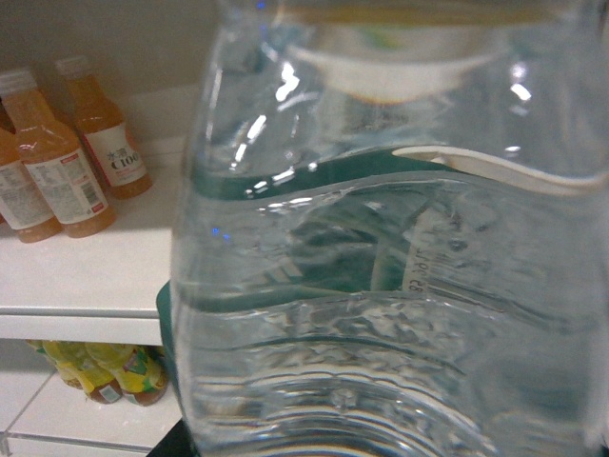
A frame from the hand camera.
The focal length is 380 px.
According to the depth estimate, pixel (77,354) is 56.3 cm from the camera.
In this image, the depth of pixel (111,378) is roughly 61.3 cm.
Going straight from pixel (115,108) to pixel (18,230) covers 20.5 cm.
